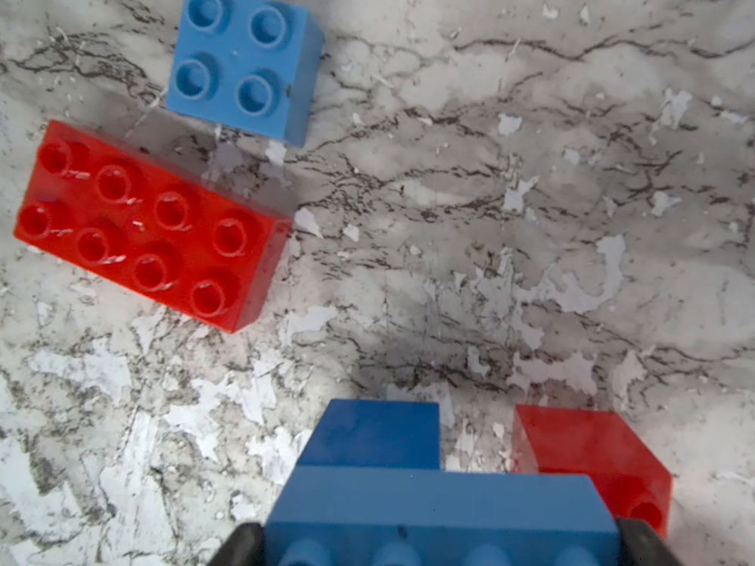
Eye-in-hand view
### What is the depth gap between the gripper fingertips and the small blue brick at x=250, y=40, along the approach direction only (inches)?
3.1 in

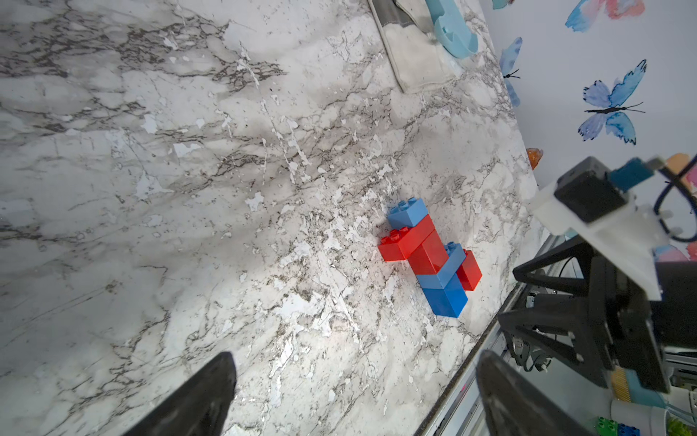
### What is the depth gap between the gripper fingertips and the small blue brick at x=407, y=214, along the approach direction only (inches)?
6.9 in

